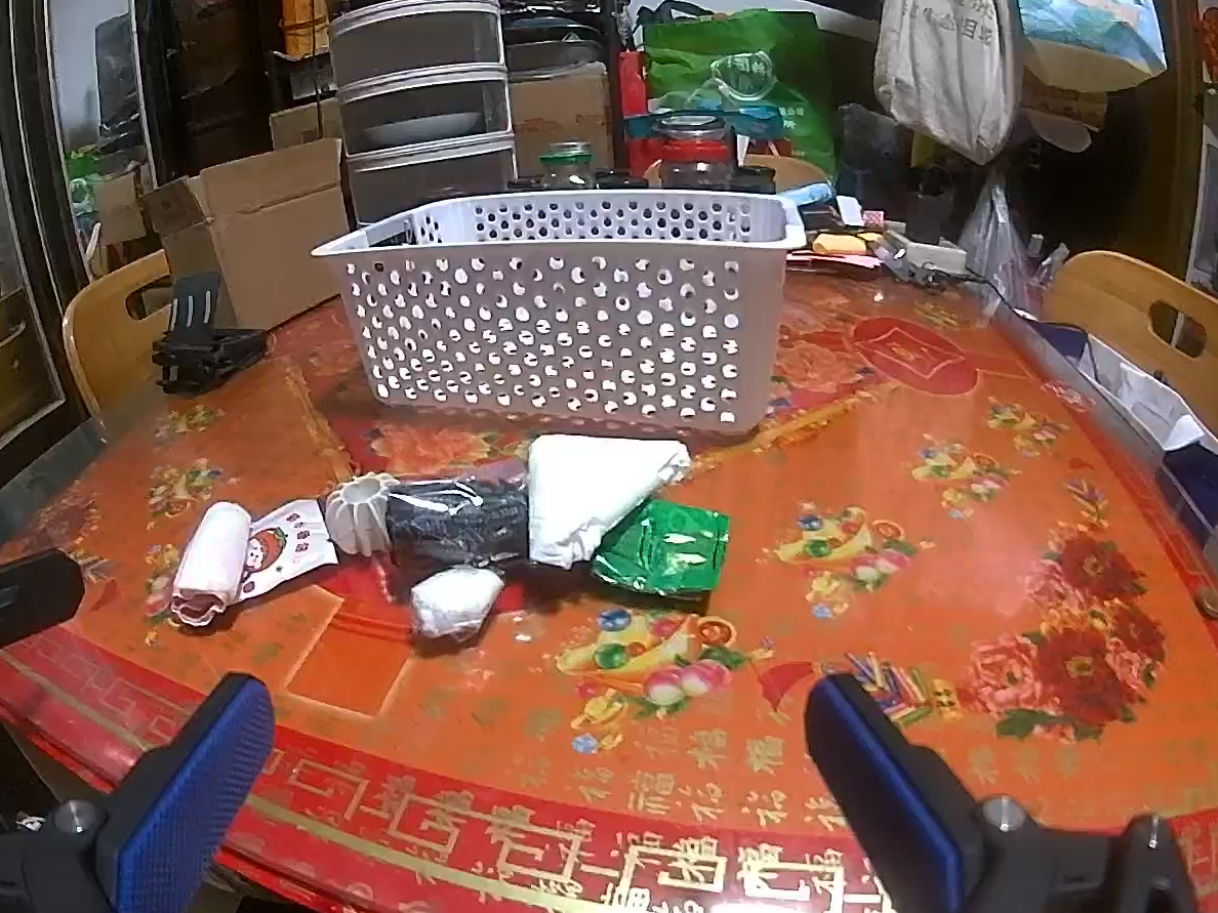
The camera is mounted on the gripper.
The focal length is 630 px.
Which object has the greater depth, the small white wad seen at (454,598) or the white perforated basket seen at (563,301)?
the white perforated basket

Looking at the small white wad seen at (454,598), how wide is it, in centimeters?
3.4 cm

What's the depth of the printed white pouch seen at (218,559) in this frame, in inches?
10.9 in

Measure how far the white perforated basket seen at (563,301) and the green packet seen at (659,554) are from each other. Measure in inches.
6.0 in

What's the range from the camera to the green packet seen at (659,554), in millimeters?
274 mm

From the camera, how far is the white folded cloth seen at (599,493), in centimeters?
27.3 cm

